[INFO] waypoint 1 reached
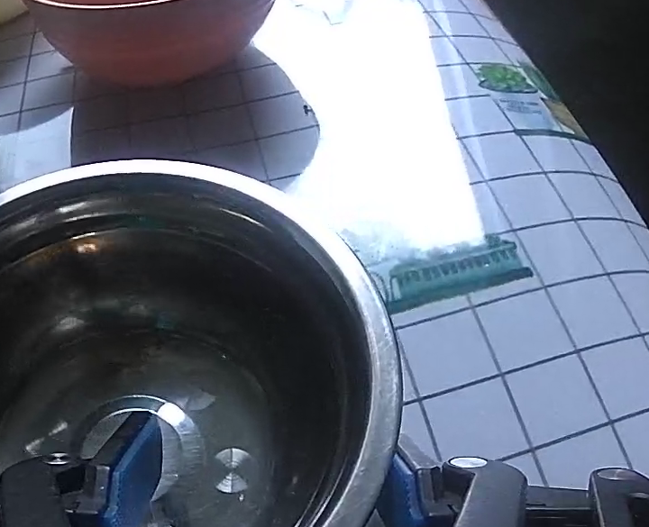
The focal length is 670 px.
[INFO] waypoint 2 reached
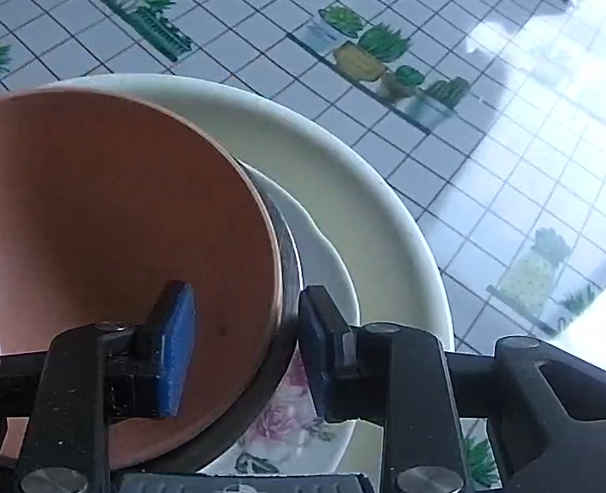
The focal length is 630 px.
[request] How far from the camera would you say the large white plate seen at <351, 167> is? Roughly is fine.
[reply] 256 mm
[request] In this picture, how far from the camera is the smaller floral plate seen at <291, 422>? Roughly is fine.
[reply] 184 mm
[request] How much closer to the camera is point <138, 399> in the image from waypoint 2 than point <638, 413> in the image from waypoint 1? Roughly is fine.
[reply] 77 mm
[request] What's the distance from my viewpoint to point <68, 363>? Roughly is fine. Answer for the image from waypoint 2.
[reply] 86 mm
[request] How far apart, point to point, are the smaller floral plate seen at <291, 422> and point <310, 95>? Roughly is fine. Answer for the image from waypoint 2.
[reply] 199 mm
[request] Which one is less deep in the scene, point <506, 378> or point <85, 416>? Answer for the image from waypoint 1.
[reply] Point <85, 416>
